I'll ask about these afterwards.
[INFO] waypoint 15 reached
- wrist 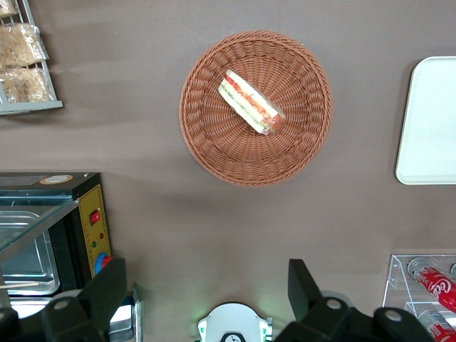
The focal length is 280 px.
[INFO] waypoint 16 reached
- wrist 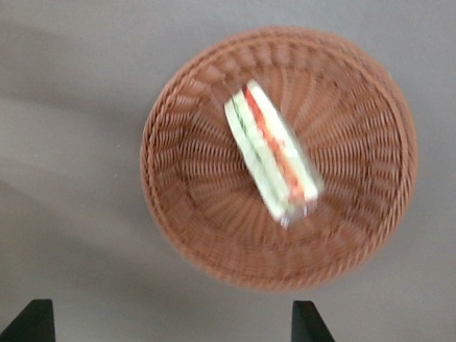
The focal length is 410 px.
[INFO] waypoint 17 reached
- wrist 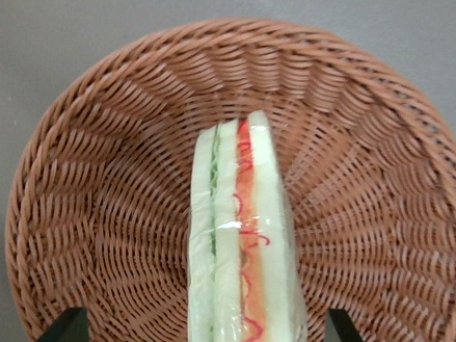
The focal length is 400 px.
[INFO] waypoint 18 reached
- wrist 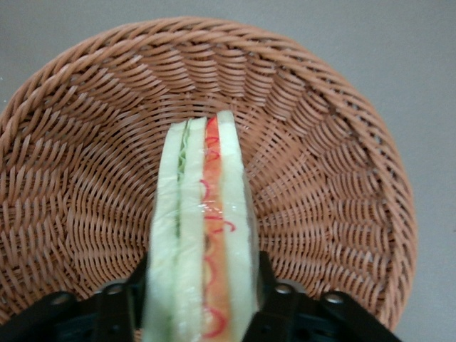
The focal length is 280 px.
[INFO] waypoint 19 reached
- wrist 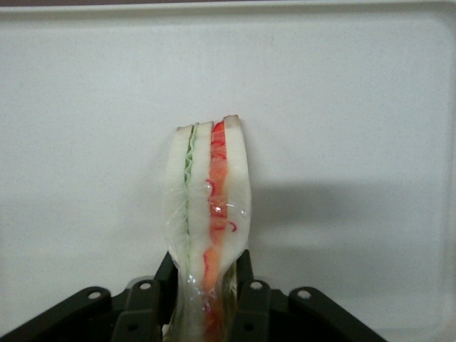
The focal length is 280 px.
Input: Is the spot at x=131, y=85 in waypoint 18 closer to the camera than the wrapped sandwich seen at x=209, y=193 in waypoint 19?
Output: no
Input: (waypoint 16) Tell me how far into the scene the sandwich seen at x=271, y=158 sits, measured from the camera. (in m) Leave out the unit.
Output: 0.391
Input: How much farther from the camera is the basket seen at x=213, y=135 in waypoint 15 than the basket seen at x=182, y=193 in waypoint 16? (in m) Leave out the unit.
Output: 0.102
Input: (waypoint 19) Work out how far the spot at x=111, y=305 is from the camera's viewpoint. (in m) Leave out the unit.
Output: 0.110
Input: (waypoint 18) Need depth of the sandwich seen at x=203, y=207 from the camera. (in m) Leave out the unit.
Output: 0.146
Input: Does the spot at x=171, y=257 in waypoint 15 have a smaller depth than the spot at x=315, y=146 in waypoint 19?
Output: no
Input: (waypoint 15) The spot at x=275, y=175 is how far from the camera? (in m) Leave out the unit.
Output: 0.576
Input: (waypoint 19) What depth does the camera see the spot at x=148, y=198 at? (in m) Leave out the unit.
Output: 0.208
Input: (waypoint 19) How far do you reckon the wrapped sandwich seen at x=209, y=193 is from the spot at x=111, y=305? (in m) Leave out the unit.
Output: 0.065
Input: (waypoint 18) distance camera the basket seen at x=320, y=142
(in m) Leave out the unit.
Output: 0.197
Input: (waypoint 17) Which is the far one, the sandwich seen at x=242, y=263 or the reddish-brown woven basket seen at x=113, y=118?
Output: reddish-brown woven basket
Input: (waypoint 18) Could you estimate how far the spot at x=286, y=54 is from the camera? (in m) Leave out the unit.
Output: 0.161
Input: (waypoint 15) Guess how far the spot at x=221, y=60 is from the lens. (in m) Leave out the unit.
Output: 0.526
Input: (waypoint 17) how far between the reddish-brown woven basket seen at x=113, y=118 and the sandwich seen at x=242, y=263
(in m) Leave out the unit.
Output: 0.129
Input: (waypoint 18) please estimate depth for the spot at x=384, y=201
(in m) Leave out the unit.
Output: 0.174
